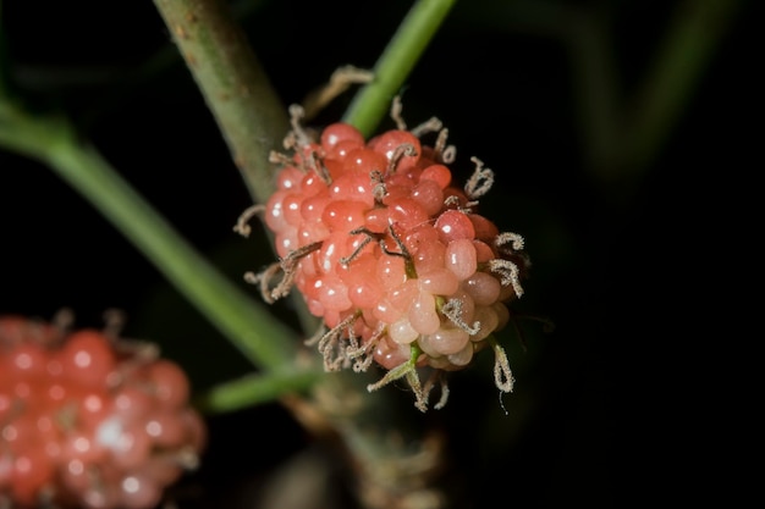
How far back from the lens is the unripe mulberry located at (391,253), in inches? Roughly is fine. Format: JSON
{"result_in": 3}
